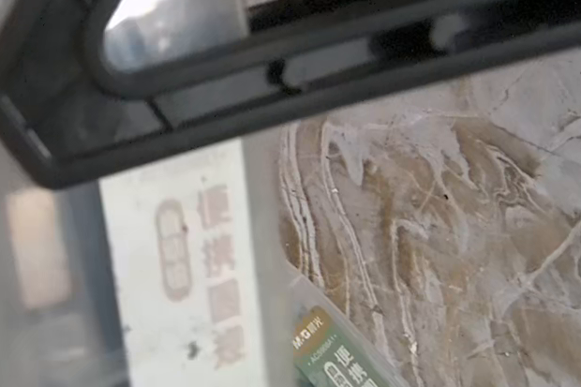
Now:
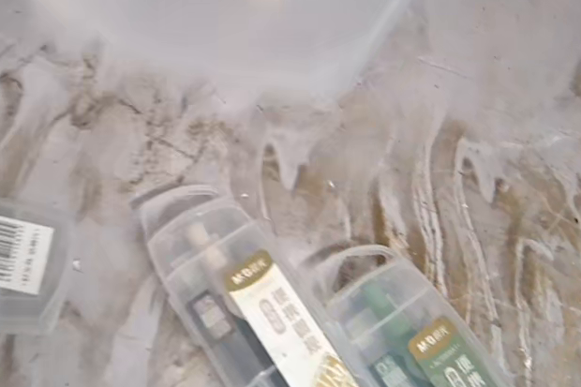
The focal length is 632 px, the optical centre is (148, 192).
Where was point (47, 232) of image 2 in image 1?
out of view
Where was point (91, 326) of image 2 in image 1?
out of view
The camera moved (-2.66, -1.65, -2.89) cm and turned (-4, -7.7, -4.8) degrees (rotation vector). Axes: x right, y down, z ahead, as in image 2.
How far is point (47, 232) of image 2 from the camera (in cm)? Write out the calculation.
In image 1: out of view, so can't triangulate
Depth by eye ≈ 23.0 cm
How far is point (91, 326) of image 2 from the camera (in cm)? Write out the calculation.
In image 1: out of view, so can't triangulate
Depth by eye ≈ 23.8 cm
